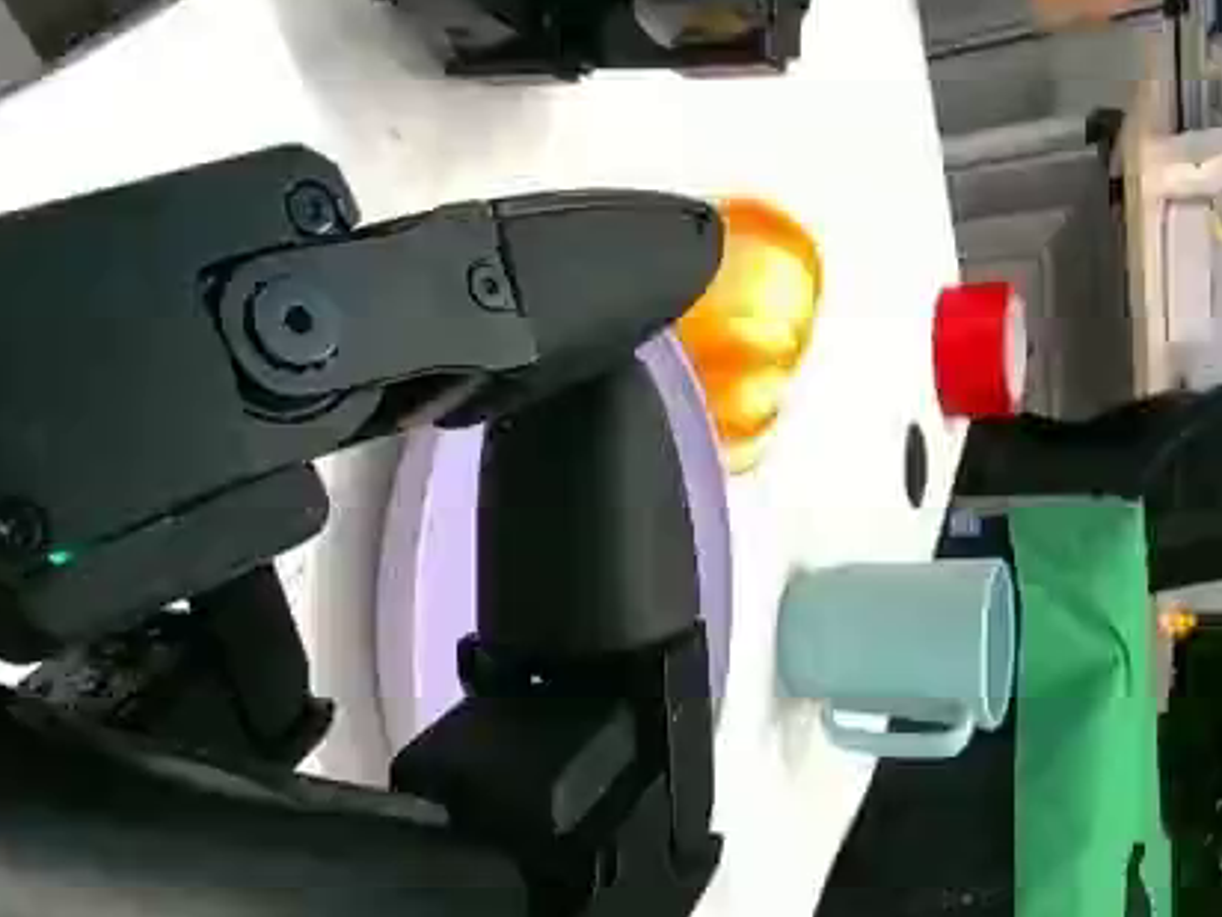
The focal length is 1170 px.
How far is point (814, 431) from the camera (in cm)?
58.5
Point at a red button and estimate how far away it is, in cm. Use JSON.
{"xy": [977, 351], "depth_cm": 78.7}
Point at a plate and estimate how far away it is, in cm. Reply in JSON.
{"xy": [452, 526], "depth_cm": 30.8}
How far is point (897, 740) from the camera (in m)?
0.51
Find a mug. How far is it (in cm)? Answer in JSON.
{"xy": [900, 648], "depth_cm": 52.3}
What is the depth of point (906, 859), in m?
0.98
